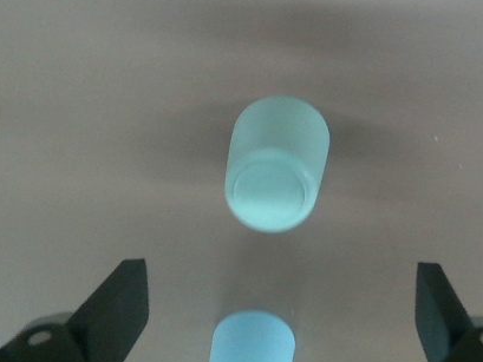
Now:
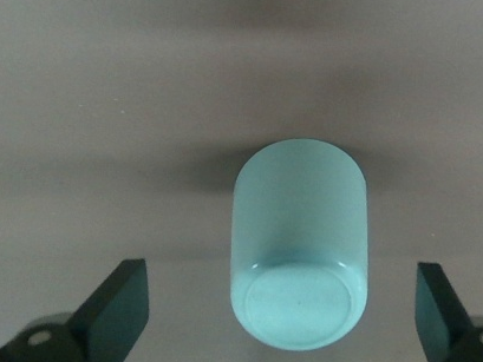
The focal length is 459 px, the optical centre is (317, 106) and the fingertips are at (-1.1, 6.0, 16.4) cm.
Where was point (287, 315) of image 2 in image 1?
[262, 201]
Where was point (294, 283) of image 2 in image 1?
[269, 177]
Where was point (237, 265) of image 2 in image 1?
[231, 162]
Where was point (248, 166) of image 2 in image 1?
[244, 112]
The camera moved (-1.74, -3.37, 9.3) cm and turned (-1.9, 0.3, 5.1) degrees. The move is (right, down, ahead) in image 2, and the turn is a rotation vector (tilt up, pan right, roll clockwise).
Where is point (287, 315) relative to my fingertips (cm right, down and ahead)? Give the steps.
In image 1: (262, 201)
Lens distortion: small
Without the rotation = (262, 201) rotated by (1.9, -0.3, -5.1) degrees = (268, 190)
Parallax in y = 190 - 315 = -125 px
Pixels from centre = 190 - 106 = 84 px
Depth = (focal length * move down - pixels from centre * move ahead) / parallax = (459 * (-3.37) - 84 * 9.3) / (-125) = (-1546.83 - 781.2) / (-125) = -2328.03 / (-125) = 18.6 cm
Right of the camera = (x - centre x) * depth / focal length = (287 - 317) * 18.6 / 459 = -1.2 cm
Down from the camera = (y - centre y) * depth / focal length = (315 - 106) * 18.6 / 459 = 8.5 cm
From the fingertips = (right, down, depth) - fingertips = (-1.2, 8.5, 18.6) - (-1.1, 6.0, 16.4) = (-0.1, 2.5, 2.2) cm
Between the fingers? no
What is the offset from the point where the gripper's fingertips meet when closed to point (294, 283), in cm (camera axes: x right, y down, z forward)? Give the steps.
In image 1: (269, 177)
Lens distortion: small
Without the rotation = (269, 177) rotated by (1.9, -0.3, -5.1) degrees = (273, 166)
Parallax in y = 166 - 283 = -117 px
Pixels from centre = 166 - 106 = 60 px
Depth = (focal length * move down - pixels from centre * move ahead) / parallax = (459 * (-3.37) - 60 * 9.3) / (-117) = (-1546.83 - 558) / (-117) = -2104.83 / (-117) = 18.0 cm
Right of the camera = (x - centre x) * depth / focal length = (294 - 317) * 18.0 / 459 = -0.9 cm
Down from the camera = (y - centre y) * depth / focal length = (283 - 106) * 18.0 / 459 = 6.9 cm
From the fingertips = (right, down, depth) - fingertips = (-0.9, 6.9, 18.0) - (-1.1, 6.0, 16.4) = (0.2, 0.9, 1.6) cm
Between the fingers? maybe
